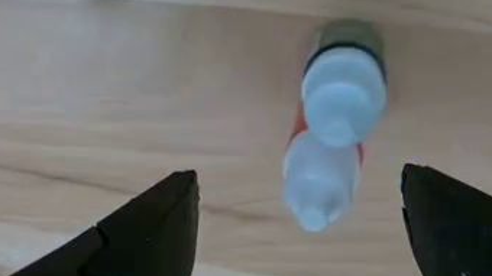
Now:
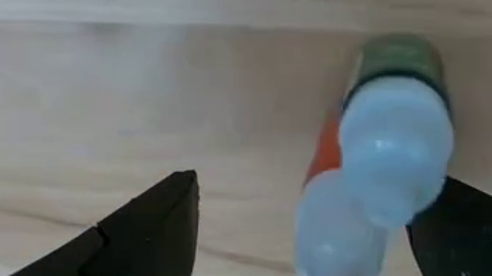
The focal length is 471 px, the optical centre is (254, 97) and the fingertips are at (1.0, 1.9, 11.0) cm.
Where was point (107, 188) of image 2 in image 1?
[96, 145]
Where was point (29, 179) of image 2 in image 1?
[21, 136]
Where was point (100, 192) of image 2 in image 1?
[89, 149]
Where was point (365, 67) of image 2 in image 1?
[323, 41]
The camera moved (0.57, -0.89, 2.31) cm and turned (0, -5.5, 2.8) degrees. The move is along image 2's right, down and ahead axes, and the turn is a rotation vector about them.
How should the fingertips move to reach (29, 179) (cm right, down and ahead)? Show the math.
Match in image 1: (21, 136)
Lens distortion: small
Without the rotation = (21, 136) rotated by (0, 5.5, -2.8) degrees = (77, 144)
Shift in x = 77 - 29 = 48 px
Pixels from centre = 77 - 254 = -177 px
Depth = (focal length * move right - pixels from centre * move ahead) / shift = (471 * 0.57 - (-177) * 2.31) / 48 = (268.47 - (-408.87)) / 48 = 677.34 / 48 = 14.1 cm
Right of the camera = (x - centre x) * depth / focal length = (29 - 254) * 14.1 / 471 = -6.7 cm
Down from the camera = (y - centre y) * depth / focal length = (179 - 97) * 14.1 / 471 = 2.5 cm
From the fingertips = (right, down, depth) - fingertips = (-6.7, 2.5, 14.1) - (1.0, 1.9, 11.0) = (-7.7, 0.6, 3.1) cm
Between the fingers? no
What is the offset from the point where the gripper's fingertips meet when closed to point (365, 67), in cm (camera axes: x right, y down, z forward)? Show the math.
Match in image 1: (323, 41)
Lens distortion: small
Without the rotation = (323, 41) rotated by (0, 5.5, -2.8) degrees = (367, 35)
Shift in y = 35 - 67 = -32 px
Pixels from centre = 35 - 97 = -62 px
Depth = (focal length * move down - pixels from centre * move ahead) / shift = (471 * (-0.89) - (-62) * 2.31) / (-32) = (-419.19 - (-143.22)) / (-32) = -275.97 / (-32) = 8.6 cm
Right of the camera = (x - centre x) * depth / focal length = (365 - 254) * 8.6 / 471 = 2.0 cm
Down from the camera = (y - centre y) * depth / focal length = (67 - 97) * 8.6 / 471 = -0.5 cm
From the fingertips = (right, down, depth) - fingertips = (2.0, -0.5, 8.6) - (1.0, 1.9, 11.0) = (1.0, -2.4, -2.4) cm
Between the fingers? no
